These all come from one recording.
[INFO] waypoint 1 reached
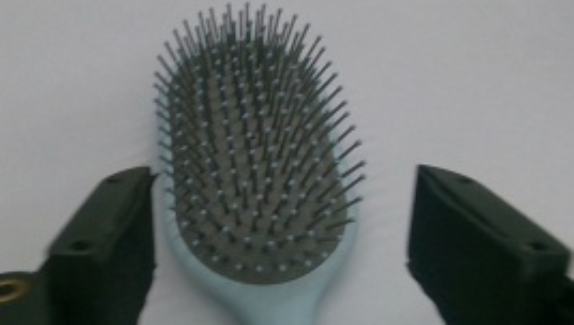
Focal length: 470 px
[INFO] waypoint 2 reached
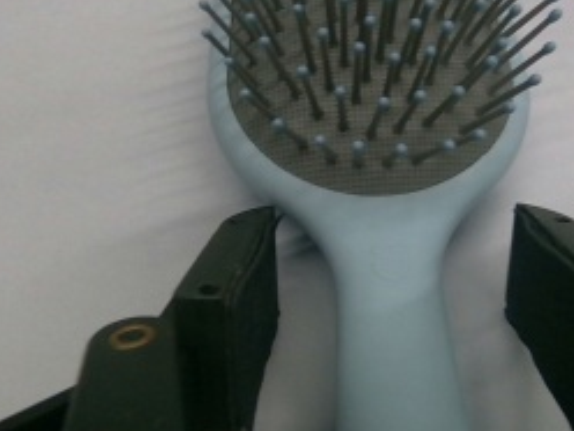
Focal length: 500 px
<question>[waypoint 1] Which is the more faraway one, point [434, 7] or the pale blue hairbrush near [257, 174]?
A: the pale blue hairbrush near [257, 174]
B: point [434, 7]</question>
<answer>B: point [434, 7]</answer>
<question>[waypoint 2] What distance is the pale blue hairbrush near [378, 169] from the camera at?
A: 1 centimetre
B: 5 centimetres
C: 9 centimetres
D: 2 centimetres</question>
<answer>C: 9 centimetres</answer>
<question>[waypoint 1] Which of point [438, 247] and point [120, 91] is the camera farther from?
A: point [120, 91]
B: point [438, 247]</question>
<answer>A: point [120, 91]</answer>
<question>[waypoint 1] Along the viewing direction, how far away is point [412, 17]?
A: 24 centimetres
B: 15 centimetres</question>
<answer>A: 24 centimetres</answer>
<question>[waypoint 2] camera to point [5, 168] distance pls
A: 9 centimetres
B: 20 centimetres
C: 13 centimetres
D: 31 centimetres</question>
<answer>C: 13 centimetres</answer>
